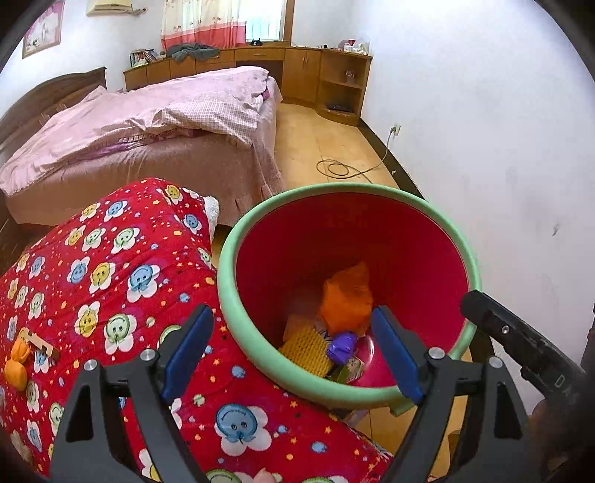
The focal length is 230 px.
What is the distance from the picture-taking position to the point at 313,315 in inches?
14.32

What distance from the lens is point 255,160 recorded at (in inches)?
26.97

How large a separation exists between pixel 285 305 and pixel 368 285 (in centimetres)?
13.6

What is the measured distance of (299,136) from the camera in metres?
1.787

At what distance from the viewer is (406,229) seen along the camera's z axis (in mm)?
263

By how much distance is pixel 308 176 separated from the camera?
1.350 metres

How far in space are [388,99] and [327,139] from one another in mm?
638

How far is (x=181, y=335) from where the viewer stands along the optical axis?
0.270ft

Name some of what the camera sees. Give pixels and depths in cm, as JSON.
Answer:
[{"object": "bed", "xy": [167, 123], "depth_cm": 57.3}]

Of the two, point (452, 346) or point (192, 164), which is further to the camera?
point (192, 164)

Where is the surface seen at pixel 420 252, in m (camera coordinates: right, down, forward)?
(0.156, 0.008, 0.254)

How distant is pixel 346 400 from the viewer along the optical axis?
11.1 cm

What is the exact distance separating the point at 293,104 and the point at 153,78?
2.036 m

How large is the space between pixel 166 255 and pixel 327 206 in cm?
19.2

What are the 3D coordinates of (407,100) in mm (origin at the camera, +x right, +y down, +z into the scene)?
(750, -975, 1167)

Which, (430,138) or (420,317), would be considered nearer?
(420,317)

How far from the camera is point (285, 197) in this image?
0.251m

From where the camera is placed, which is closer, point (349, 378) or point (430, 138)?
point (349, 378)
